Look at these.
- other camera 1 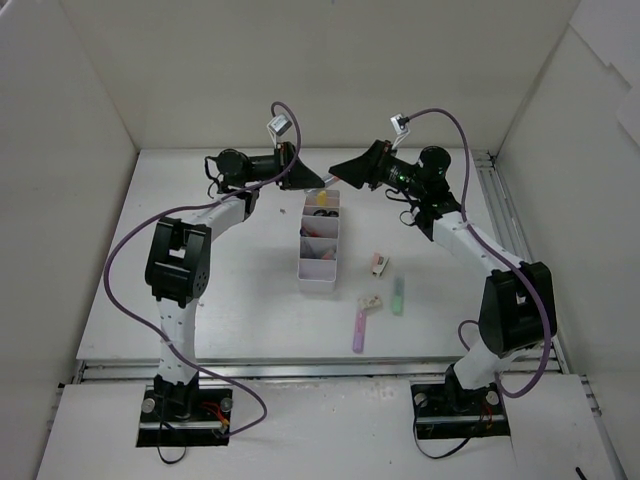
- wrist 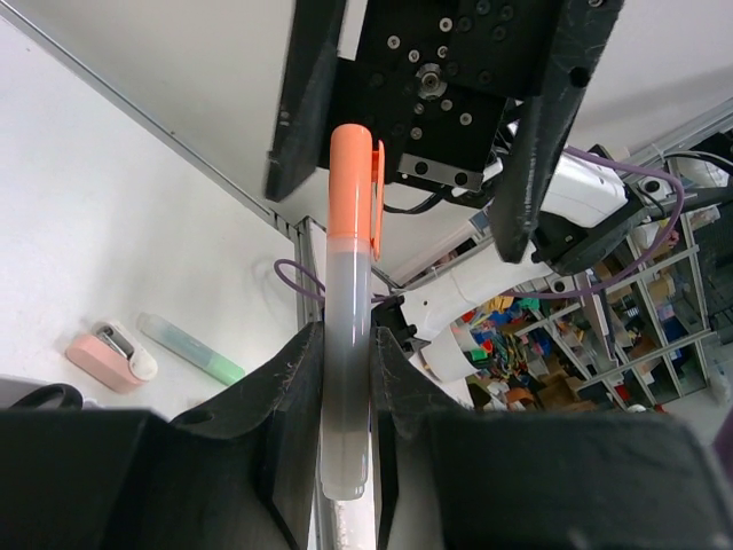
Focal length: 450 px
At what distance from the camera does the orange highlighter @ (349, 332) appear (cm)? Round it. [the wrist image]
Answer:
13 cm
